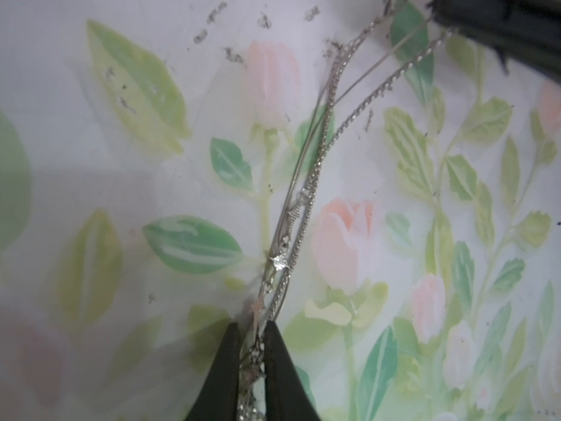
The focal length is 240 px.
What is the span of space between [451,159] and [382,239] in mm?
70

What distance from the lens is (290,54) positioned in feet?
0.329

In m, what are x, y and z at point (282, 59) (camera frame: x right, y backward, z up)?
(0.000, -0.099, 0.060)

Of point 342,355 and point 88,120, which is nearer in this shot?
point 88,120

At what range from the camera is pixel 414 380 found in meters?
0.154

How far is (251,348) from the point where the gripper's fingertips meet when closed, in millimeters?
9

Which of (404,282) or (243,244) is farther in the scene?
(404,282)

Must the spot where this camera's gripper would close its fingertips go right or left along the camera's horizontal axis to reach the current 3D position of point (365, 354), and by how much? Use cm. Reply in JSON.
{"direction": "right", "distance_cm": 5.5}

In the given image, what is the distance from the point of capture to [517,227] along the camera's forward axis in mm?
199

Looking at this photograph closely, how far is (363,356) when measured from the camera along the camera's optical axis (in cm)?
13.3

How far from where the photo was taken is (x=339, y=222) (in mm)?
119

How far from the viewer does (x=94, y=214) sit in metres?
0.071

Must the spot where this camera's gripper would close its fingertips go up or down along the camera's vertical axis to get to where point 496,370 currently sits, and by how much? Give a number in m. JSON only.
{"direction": "down", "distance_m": 0.063}

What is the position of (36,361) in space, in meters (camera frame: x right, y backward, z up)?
(-0.077, -0.067, -0.045)

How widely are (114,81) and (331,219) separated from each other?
0.101m

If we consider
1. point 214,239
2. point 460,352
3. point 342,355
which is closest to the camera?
point 214,239

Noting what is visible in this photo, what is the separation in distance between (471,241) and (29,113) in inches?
9.14

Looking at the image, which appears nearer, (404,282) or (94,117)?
(94,117)

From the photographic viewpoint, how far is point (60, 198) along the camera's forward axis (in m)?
0.067

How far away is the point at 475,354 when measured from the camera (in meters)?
0.184

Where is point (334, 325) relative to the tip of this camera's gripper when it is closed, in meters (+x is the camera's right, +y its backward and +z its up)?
(0.037, -0.026, -0.005)

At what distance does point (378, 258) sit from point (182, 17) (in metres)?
0.135

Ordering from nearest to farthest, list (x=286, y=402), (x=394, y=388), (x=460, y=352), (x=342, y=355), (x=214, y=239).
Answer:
(x=286, y=402)
(x=214, y=239)
(x=342, y=355)
(x=394, y=388)
(x=460, y=352)

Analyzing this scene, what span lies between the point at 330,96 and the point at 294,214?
0.177ft

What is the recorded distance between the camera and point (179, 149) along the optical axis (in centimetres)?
8.2

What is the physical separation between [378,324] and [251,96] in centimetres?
12.7

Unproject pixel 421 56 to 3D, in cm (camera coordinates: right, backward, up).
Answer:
(7.7, -13.8, 8.0)
